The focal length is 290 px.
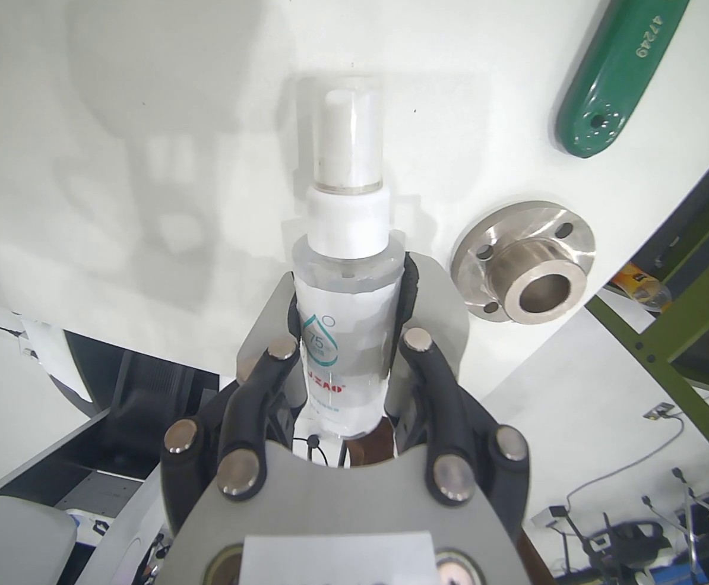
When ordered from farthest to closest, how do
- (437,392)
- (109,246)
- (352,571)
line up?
(109,246) > (437,392) > (352,571)

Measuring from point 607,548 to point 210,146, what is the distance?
401.9 cm

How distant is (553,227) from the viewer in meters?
0.104

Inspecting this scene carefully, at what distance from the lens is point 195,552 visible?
0.048 meters

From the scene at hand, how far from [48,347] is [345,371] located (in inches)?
30.47

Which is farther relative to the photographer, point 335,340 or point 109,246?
point 109,246

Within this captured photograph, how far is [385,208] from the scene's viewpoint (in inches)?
3.42

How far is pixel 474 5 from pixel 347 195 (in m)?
0.066

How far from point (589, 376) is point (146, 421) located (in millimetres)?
1526

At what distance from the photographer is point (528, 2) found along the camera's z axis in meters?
0.070

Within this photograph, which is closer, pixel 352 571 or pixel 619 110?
pixel 352 571

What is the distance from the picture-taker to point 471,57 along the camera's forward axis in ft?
0.262

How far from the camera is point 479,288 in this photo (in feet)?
0.393

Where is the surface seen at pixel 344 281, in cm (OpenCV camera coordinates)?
(-0.4, -0.3, 8.9)

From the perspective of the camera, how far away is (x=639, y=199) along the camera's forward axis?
0.101 meters

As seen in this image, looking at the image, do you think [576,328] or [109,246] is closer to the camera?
[109,246]

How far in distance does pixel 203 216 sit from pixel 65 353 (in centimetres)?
70.1

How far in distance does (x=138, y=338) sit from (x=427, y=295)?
0.526 ft

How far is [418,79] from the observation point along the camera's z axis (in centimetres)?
8.4

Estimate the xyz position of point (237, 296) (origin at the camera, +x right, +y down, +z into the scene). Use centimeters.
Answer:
(-5.7, 0.2, 13.8)

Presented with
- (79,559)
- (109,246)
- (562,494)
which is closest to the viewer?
(109,246)

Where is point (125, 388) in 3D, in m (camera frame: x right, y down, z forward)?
(-0.486, 0.205, 0.591)

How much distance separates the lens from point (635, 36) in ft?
0.214
